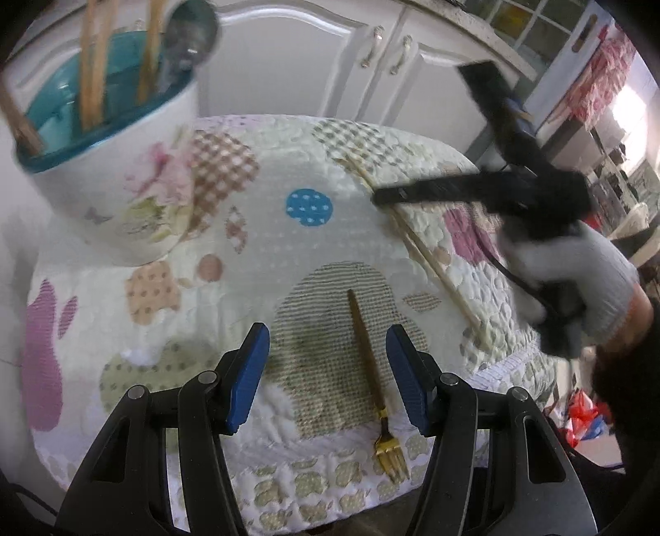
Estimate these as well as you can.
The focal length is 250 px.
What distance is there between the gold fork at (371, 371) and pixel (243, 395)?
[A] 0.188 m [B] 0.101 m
[B]
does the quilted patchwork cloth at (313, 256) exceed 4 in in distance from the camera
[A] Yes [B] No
[A]
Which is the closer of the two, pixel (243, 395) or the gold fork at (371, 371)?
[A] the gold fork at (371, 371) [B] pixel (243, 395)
[B]
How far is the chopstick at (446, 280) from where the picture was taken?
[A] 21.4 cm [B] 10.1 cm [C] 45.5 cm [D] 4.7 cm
[A]
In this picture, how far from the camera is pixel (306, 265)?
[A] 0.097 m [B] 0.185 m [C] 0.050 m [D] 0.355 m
[B]
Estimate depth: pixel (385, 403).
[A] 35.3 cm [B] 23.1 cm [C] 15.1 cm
[C]
